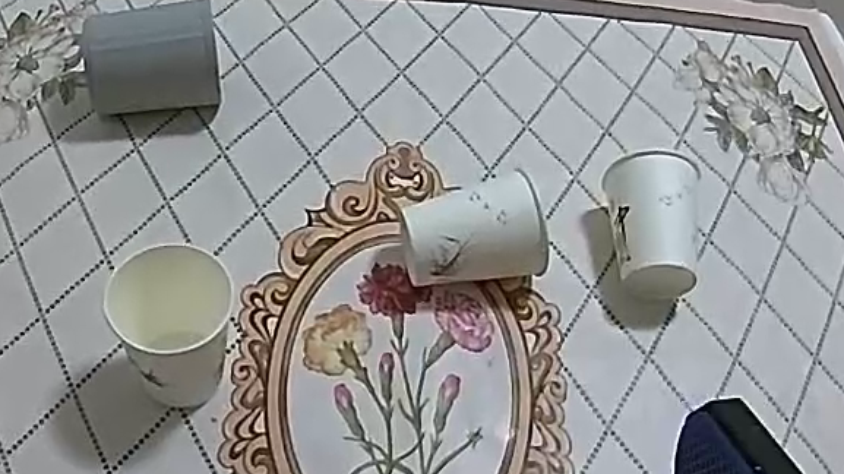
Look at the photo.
Can you tell me if the grey cup located at [151, 62] is right or left of the white paper cup located at [473, 230] in this shot? Answer: left
Where is the grey cup located at [151, 62] vertically in the frame compared to the cream cup located at [170, 321], up or down? Answer: up
Which side is the cream cup located at [170, 321] on compared to the white paper cup located at [473, 230] in the image, right or left? Answer: left
